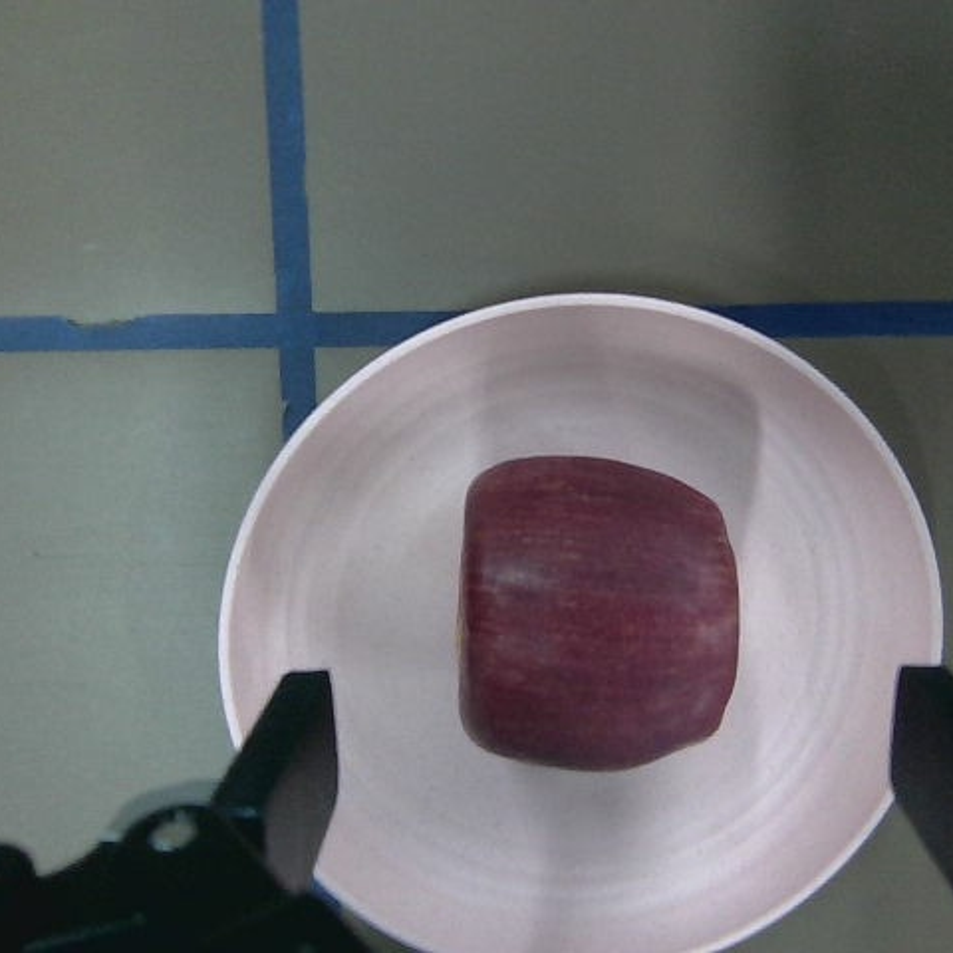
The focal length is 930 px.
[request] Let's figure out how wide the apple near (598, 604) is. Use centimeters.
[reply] About 6.0 centimeters
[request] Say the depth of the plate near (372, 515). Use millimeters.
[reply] About 260 millimeters
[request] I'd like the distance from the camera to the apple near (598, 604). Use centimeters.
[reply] About 19.6 centimeters
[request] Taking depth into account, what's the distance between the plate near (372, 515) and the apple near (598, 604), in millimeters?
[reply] About 89 millimeters
